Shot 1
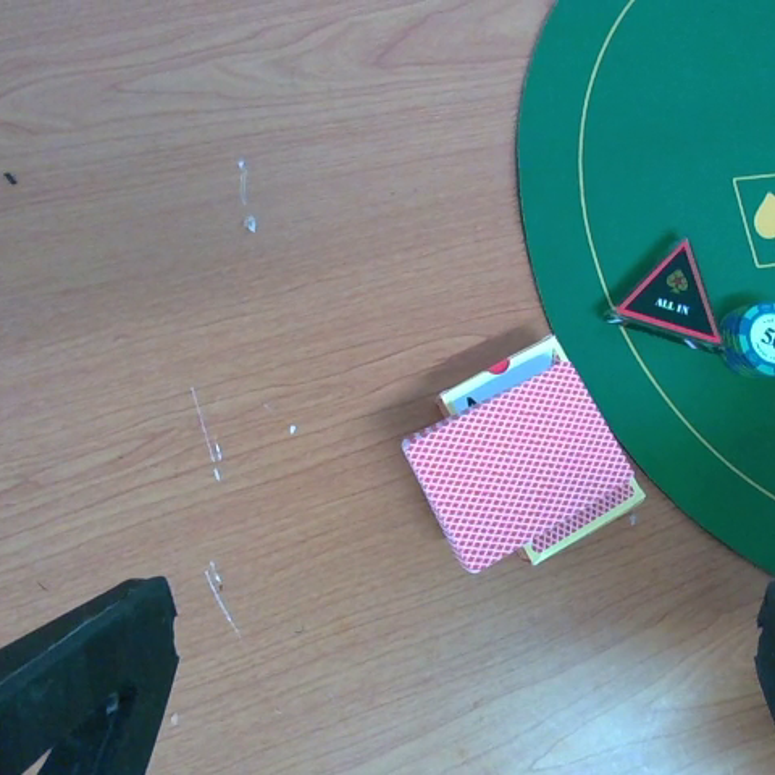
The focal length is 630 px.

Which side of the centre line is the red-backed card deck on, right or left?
Right
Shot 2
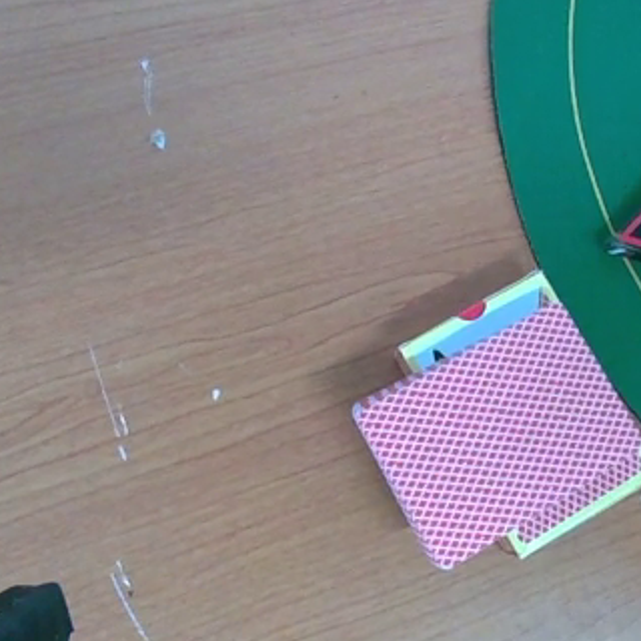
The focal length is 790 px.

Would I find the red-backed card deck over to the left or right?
Right
